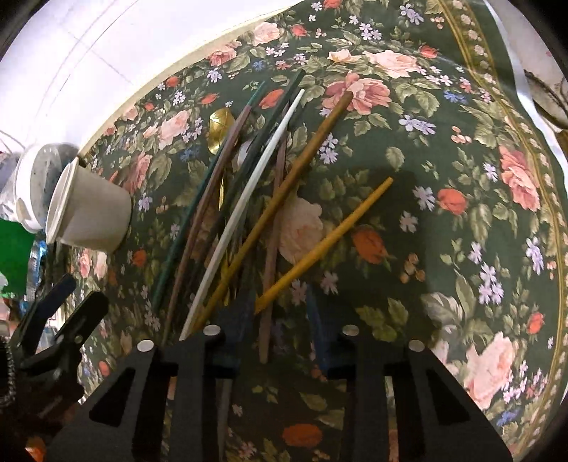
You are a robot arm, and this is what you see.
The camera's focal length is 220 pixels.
Estimate depth: the yellow chopstick seen at (319, 248). Measure in cm. No need to be exact.
12 cm.
Estimate depth: the white chopstick seen at (238, 209). Measure in cm. No need to be exact.
14 cm.
Estimate depth: the floral cloth seen at (443, 160). Measure in cm. No need to be exact.
11 cm.
Estimate depth: the spot at pixel (249, 203). Measure in cm. No need to be exact.
16 cm.
Estimate depth: the dark green chopstick seen at (185, 227). Measure in cm. No need to be exact.
17 cm.
Estimate depth: the spot at pixel (220, 78). Measure in cm. No need to be exact.
22 cm.
